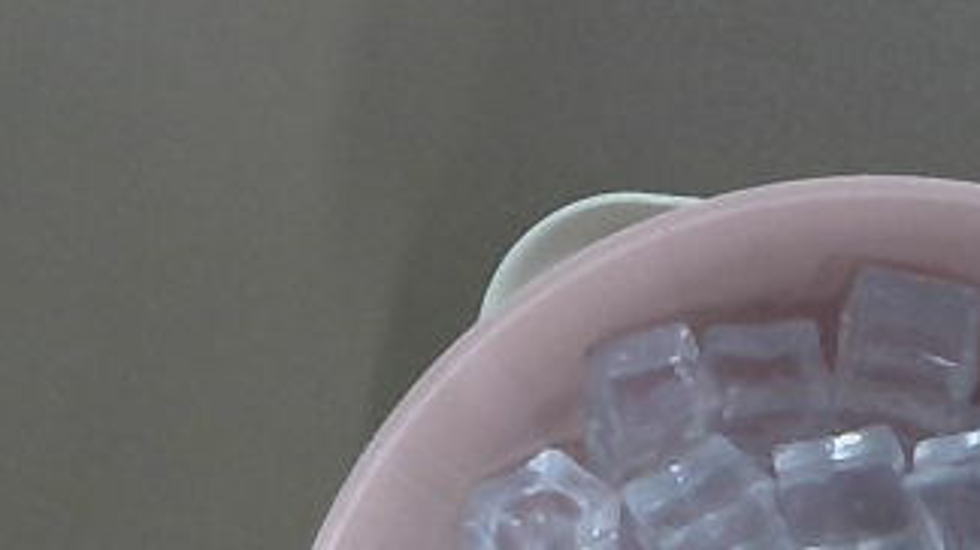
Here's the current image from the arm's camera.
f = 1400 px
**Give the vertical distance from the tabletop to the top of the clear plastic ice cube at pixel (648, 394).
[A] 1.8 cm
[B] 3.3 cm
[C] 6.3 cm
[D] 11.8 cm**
C

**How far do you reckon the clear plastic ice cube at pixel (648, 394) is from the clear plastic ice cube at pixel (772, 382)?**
2.4 cm.

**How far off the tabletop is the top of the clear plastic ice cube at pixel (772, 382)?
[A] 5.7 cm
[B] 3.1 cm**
A

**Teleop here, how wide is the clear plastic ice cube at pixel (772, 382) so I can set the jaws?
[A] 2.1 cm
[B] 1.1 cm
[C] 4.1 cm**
A

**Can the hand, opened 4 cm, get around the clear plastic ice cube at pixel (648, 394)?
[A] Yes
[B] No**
A

